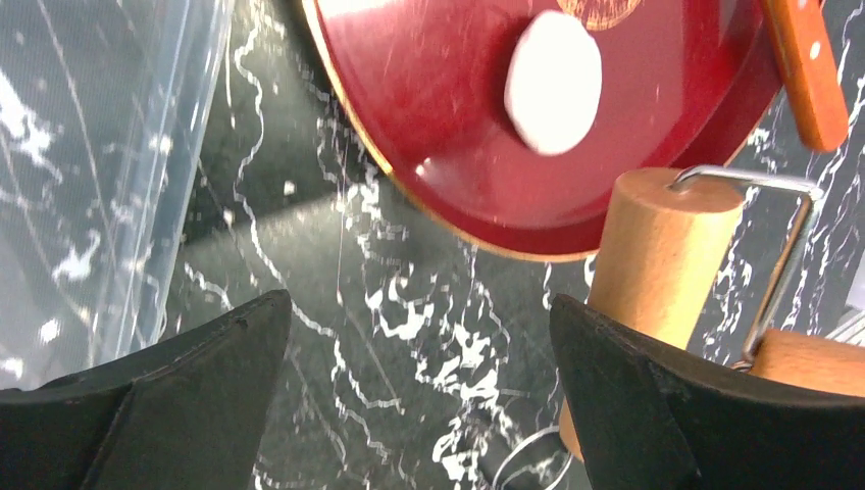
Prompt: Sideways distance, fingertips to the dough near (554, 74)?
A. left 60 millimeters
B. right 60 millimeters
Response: B.

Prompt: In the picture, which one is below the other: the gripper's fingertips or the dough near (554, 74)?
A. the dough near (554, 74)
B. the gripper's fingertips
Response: B.

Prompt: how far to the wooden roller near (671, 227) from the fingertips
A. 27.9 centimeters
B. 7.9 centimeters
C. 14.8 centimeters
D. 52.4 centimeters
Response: B.

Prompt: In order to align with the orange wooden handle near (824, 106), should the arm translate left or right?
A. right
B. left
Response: A.

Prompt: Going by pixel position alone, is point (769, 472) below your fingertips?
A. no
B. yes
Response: B.

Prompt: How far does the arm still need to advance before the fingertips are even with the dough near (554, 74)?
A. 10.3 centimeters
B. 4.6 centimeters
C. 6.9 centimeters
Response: A.

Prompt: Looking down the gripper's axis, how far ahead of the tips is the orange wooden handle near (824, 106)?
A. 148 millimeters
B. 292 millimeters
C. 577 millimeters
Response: A.

